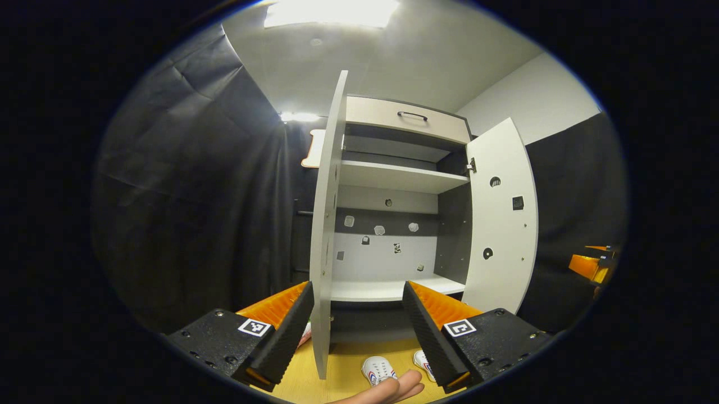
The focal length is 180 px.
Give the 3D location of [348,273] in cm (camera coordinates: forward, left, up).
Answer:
(70.9, 4.5, -32.6)

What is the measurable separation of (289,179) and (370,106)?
619mm

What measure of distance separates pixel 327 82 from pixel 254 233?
170.6 centimetres

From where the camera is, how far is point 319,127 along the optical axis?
3.353 ft

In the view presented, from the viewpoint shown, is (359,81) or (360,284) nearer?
(360,284)

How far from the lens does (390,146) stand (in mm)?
684

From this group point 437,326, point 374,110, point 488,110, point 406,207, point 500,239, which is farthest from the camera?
point 488,110

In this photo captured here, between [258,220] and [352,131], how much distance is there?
2.188 ft

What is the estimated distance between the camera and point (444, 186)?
2.127 ft

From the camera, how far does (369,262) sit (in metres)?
0.722

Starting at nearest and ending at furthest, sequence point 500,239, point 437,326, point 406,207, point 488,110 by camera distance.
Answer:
1. point 437,326
2. point 500,239
3. point 406,207
4. point 488,110

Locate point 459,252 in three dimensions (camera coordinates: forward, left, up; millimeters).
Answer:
(569, -371, -196)

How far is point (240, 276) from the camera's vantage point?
0.663 metres

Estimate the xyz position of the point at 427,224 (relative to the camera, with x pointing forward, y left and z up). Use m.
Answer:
(0.756, -0.303, -0.097)

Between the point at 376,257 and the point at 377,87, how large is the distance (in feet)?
6.282

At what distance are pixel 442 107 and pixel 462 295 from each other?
2210mm

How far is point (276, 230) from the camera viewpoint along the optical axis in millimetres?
875

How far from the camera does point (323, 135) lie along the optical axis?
99.7cm

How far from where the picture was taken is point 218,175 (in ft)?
1.622

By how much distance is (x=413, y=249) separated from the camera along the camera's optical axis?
742 millimetres

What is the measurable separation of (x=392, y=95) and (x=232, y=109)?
1790 mm

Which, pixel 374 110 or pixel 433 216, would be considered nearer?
pixel 374 110

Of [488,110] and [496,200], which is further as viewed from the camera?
[488,110]
